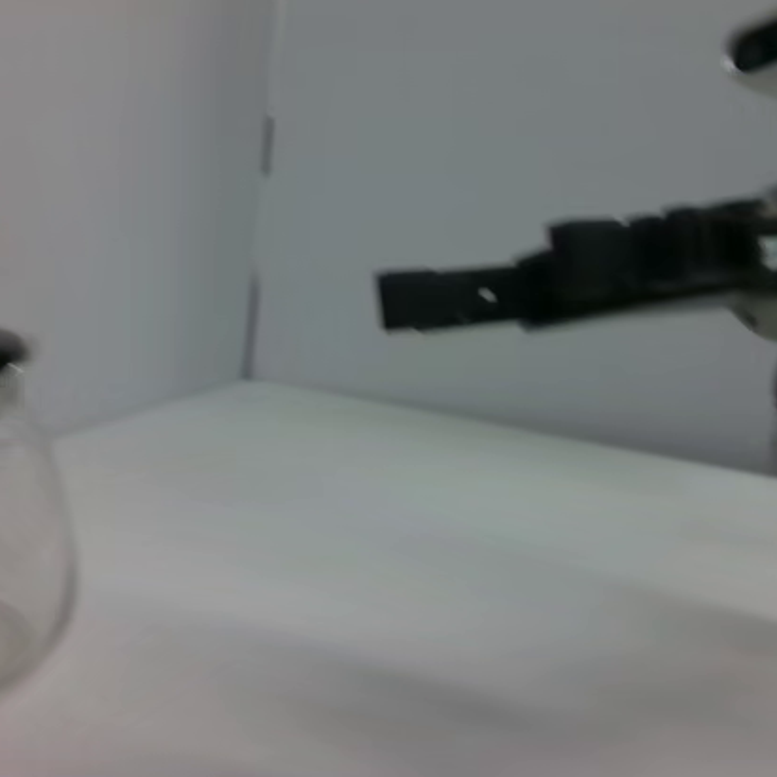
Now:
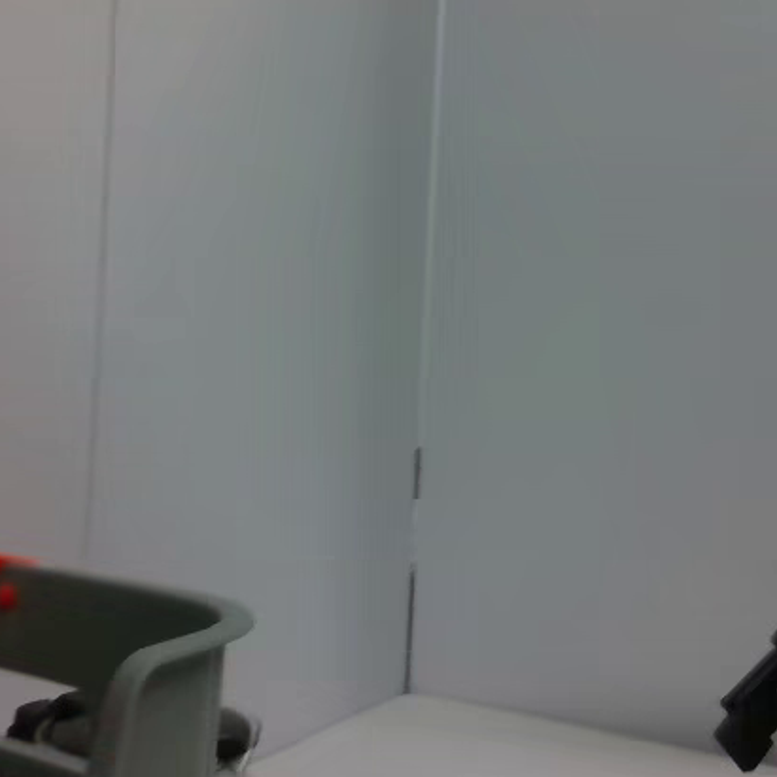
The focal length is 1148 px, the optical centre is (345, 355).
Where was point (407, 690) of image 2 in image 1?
[247, 377]
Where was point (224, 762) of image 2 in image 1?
out of view
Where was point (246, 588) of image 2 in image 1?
[59, 244]
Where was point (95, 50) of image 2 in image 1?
out of view
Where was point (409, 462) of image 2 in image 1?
[258, 132]
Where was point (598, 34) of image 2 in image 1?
out of view
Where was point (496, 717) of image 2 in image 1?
[337, 403]
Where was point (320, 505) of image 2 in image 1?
[151, 163]
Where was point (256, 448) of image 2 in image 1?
[70, 81]
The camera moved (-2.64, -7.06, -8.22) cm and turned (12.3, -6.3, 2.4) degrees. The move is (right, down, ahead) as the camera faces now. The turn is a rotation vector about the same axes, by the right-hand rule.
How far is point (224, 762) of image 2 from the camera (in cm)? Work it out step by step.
Same point in image 1: out of view, so can't triangulate
Depth by eye ~ 46.4 cm
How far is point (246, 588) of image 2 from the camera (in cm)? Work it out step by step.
Same point in image 1: (59, 244)
Lens distortion: small
Corrected for the turn = (59, 244) rotated by (-12.3, 6.3, -2.4) degrees = (191, 501)
Parallax in y = 501 - 588 = -87 px
Pixels from centre = 501 - 355 = 146 px
Depth = (focal length * move down - pixels from centre * move ahead) / parallax = (1148 * (-7.06) - 146 * (-8.22)) / (-87) = (-8104.88 - (-1200.12)) / (-87) = -6904.76 / (-87) = 79.4 cm
